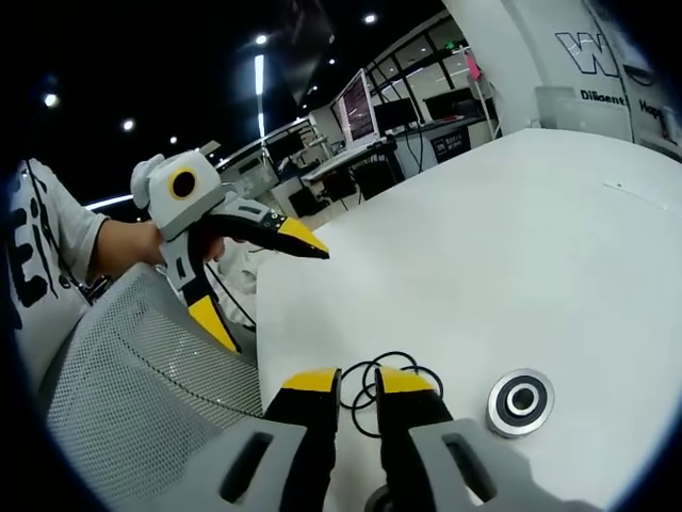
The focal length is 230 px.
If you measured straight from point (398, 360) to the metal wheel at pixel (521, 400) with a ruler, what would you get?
10.1 cm

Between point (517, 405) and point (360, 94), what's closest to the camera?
point (517, 405)

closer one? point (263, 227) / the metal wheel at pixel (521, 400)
the metal wheel at pixel (521, 400)

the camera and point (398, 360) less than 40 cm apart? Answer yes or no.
yes

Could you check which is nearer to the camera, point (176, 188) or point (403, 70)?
point (176, 188)

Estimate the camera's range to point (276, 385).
18.6 cm

